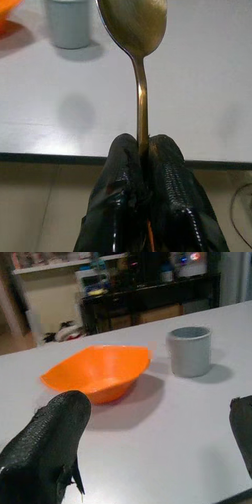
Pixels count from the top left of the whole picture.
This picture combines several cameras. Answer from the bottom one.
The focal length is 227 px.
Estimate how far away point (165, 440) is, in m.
0.297
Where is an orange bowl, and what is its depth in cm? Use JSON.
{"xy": [97, 369], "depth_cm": 46.3}
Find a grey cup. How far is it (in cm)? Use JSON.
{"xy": [189, 349], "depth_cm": 39.9}
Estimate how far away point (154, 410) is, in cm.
35.8
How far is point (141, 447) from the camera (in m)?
0.290
